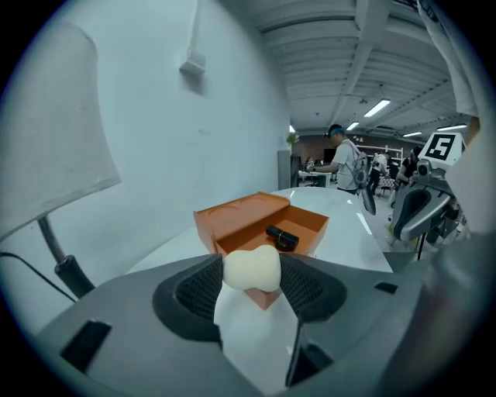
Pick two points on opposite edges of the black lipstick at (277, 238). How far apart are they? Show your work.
Real size: about 7.1 cm
Opposite edges: (266, 233), (296, 247)
Apparent size = sqrt((296 - 266)^2 + (247 - 233)^2) = 33 px
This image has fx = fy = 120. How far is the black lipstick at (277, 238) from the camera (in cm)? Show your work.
Depth = focal length * real size / apparent size = 120 * 7.1 / 33 = 25.8 cm
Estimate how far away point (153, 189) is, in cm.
25.5
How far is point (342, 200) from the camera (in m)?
0.487
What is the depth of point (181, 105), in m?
0.281
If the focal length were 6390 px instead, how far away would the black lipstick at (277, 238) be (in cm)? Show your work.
Depth = focal length * real size / apparent size = 6390 * 7.1 / 33 = 1374.8 cm
